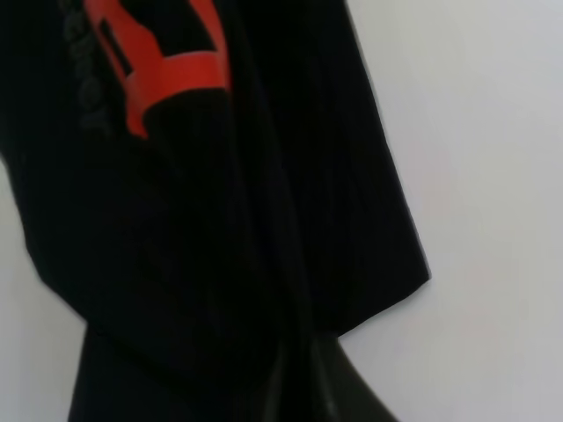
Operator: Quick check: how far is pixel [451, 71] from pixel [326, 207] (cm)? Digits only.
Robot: 10.5
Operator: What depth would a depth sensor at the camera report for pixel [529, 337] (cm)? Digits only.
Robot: 32.5
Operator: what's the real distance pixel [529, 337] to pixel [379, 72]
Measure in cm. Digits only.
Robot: 18.7
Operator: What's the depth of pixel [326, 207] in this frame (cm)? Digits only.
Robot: 25.5
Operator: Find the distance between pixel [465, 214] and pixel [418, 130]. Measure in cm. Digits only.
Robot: 5.7
